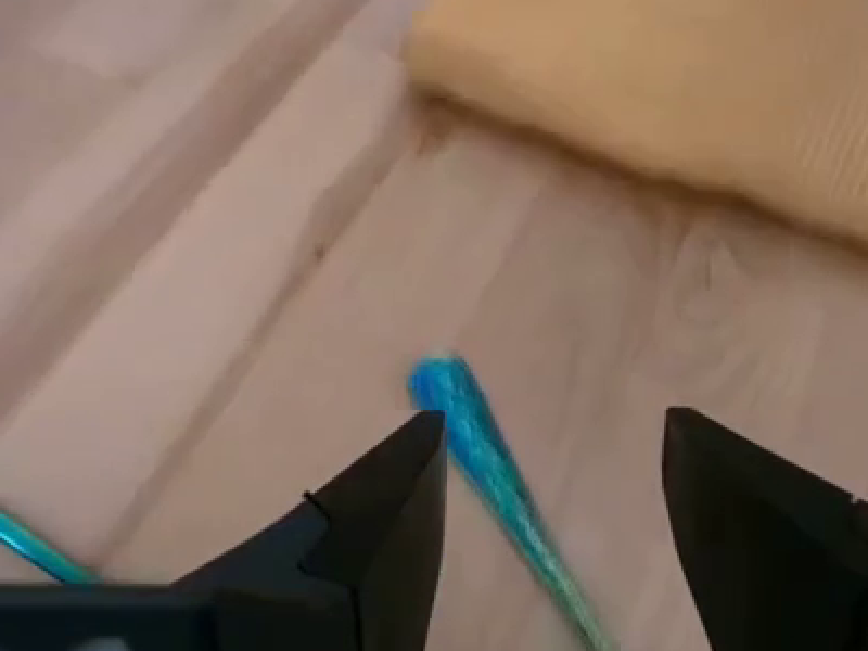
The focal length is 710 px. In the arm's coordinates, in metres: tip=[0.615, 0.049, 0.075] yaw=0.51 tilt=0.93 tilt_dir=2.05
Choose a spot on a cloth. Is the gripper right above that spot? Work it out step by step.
Cloth: at (812, 72)
Where the gripper would land: (518, 553)
Gap right in the image ≈ 0.095 m
Gap up in the image ≈ 0.142 m
Image right, in the arm's axes = (cos(yaw), sin(yaw)) = (cos(0.51), sin(0.51)) = (0.873, 0.488)
Image up, in the arm's axes = (-sin(yaw), cos(yaw)) = (-0.488, 0.873)
Move = gap right × image right + gap up × image up = 0.095 × (0.873, 0.488) + 0.142 × (-0.488, 0.873) = (0.014, 0.170) m
Target = tip + move = (0.615, 0.049) + (0.014, 0.170) = (0.629, 0.219) m
Distance to move = √(0.014² + 0.170²) = 0.171 m
Lined up (within 0.02 m)? 0.171 ≥ 0.02, so no
